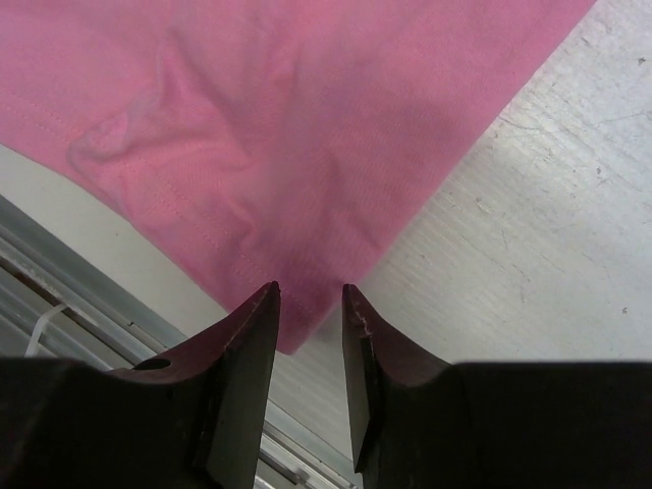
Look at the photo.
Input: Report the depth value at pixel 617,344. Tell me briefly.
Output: It's roughly 15.3 cm from the lens.
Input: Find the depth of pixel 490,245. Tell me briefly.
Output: The camera is 15.2 cm from pixel 490,245.
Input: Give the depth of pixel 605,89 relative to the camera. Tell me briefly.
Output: Estimated at 13.0 cm.
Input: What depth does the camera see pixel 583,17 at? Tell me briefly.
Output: It's 12.5 cm away.
